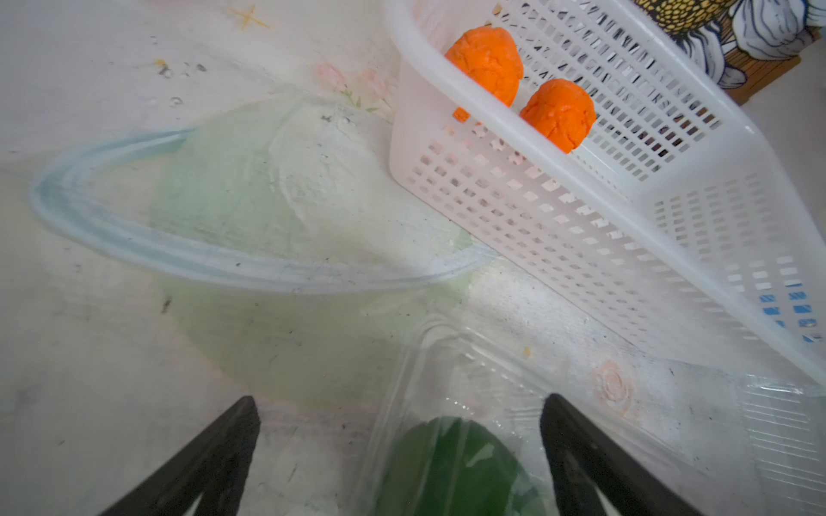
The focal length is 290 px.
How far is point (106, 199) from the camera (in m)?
0.14
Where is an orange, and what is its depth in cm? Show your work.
Position in the image: (483, 54)
Opposite edges: (463, 34), (521, 79)
Size in pixels = sqrt((521 - 463)^2 + (79 - 34)^2) = 73 px
Actual size ≈ 5.3 cm
Depth = focal length * actual size / size in pixels = 290 * 5.3 / 73 = 21.1 cm
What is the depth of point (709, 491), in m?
0.23
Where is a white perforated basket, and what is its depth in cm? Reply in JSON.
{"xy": [704, 192], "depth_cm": 28.3}
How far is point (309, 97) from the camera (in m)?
0.21
